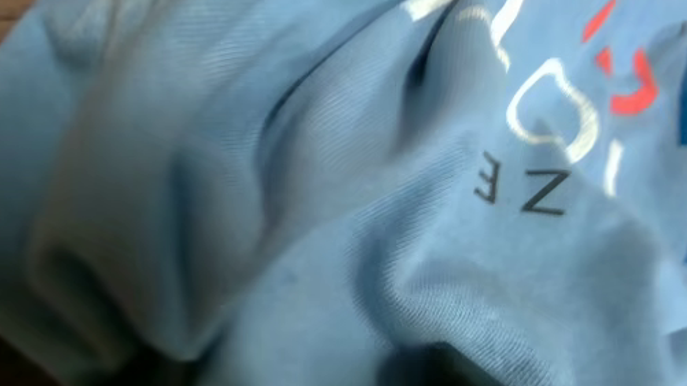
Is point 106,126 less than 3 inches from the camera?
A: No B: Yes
A
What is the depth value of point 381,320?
4 inches
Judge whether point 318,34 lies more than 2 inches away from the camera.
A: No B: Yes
B
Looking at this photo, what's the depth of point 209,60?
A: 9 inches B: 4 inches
B
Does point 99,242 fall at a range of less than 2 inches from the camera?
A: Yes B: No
B
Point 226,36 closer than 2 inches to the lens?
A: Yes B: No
B
